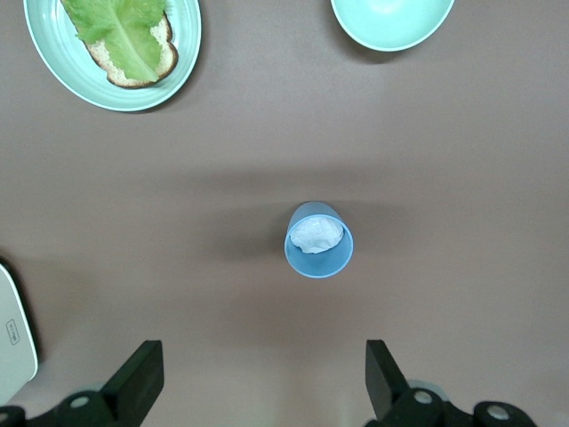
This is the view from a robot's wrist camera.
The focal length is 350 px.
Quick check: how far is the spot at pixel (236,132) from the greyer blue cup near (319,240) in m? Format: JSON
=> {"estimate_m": 0.179}
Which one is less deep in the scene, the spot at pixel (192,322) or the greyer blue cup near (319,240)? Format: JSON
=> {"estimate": "greyer blue cup near (319,240)"}
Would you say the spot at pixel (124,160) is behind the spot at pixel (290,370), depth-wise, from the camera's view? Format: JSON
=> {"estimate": false}
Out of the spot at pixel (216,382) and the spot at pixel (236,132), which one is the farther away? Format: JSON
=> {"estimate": "spot at pixel (216,382)"}
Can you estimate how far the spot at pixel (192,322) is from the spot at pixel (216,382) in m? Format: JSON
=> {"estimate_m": 0.122}
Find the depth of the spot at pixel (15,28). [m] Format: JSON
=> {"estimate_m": 0.418}
